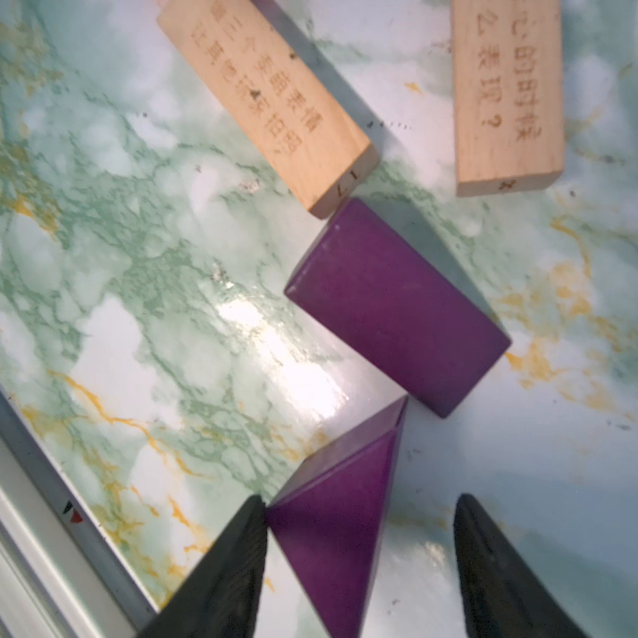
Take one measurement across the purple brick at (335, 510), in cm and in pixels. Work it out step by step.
Physical size: about 2.8 cm
Edge pixels: (274, 499), (384, 520)
Apparent size = sqrt((384 - 274)^2 + (520 - 499)^2) = 112 px
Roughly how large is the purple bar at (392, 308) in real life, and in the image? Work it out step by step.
Physical size: about 5.8 cm
Edge pixels: (315, 241), (478, 382)
Apparent size = sqrt((478 - 315)^2 + (382 - 241)^2) = 216 px
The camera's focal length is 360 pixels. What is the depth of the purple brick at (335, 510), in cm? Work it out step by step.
Depth = focal length * physical size / apparent size = 360 * 2.8 / 112 = 9.0 cm
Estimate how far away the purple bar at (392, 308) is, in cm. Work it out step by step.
Depth = focal length * physical size / apparent size = 360 * 5.8 / 216 = 9.7 cm
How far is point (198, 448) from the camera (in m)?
0.125
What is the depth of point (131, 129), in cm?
12.8
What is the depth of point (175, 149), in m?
0.124
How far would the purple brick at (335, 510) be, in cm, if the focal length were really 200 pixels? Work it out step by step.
Depth = focal length * physical size / apparent size = 200 * 2.8 / 112 = 5.0 cm
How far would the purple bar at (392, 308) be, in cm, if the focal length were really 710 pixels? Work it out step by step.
Depth = focal length * physical size / apparent size = 710 * 5.8 / 216 = 19.1 cm
